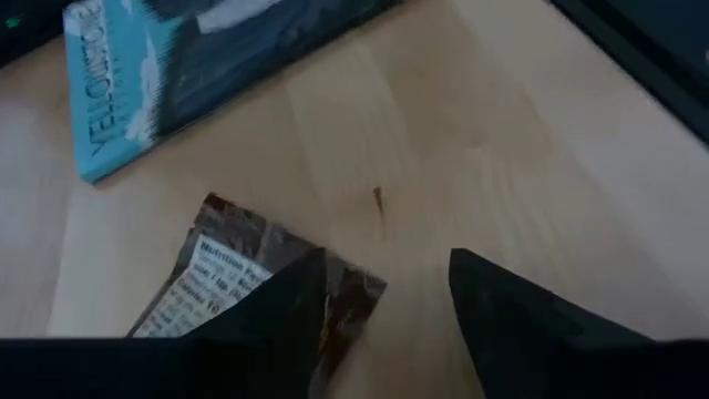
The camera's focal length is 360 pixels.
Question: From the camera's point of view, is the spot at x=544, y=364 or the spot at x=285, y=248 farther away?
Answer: The spot at x=285, y=248

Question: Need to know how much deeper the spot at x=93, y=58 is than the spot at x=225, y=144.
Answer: 5.6 cm

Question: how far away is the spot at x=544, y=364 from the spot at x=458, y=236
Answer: 5.4 cm

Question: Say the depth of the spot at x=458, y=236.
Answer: 11.3 cm

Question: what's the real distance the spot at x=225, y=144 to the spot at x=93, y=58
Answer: 13.4 cm

